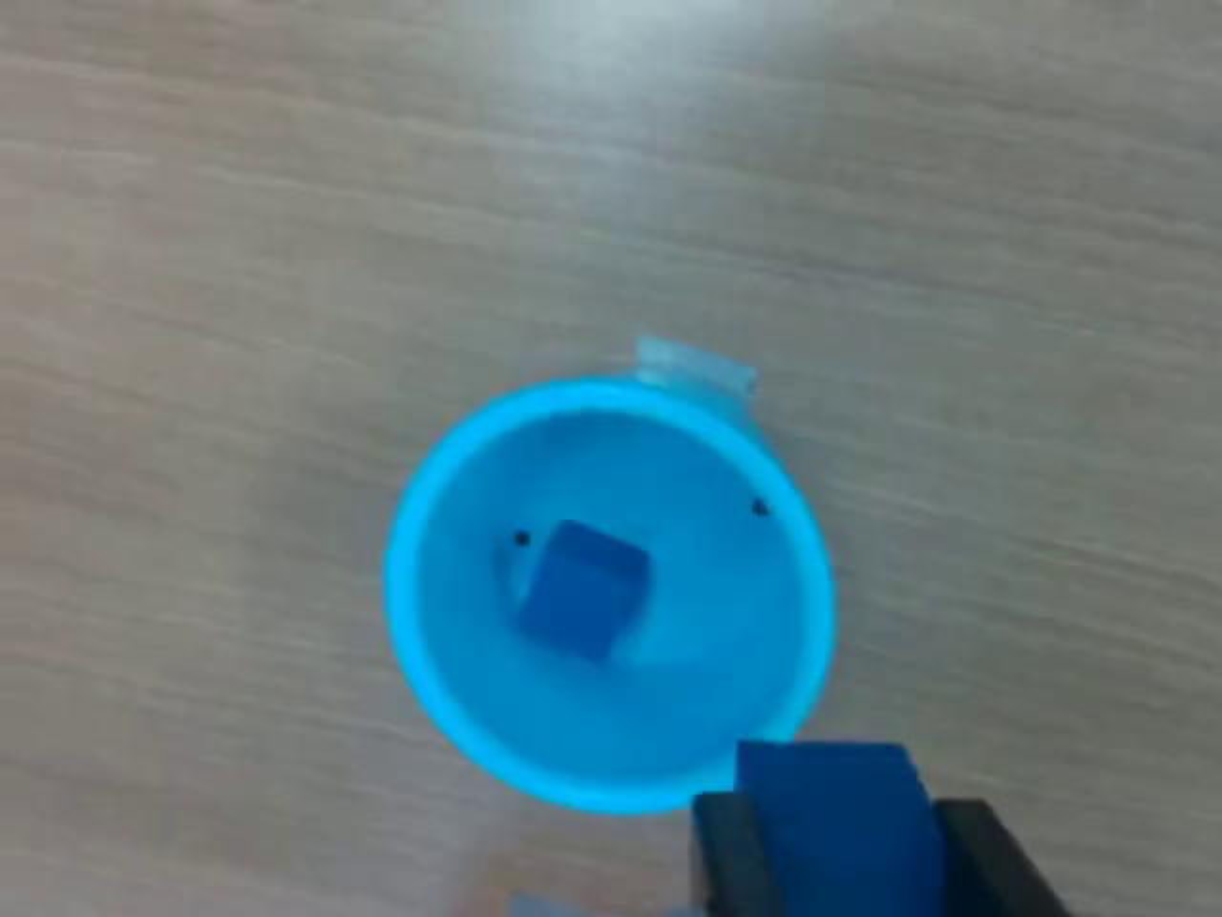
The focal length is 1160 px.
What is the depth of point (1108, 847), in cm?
32.8
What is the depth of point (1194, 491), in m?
0.303
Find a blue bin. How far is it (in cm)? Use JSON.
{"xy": [652, 463], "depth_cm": 31.7}
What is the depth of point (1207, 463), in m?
0.301
